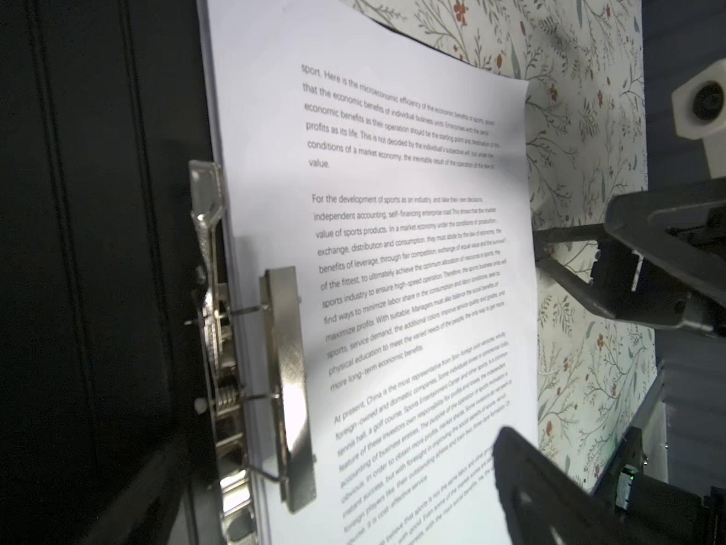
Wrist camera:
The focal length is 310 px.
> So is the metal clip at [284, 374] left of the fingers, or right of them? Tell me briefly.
Left, no doubt.
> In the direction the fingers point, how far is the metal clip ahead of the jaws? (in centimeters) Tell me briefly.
1.2 cm forward.
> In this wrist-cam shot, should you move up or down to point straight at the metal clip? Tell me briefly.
Up, in the image.
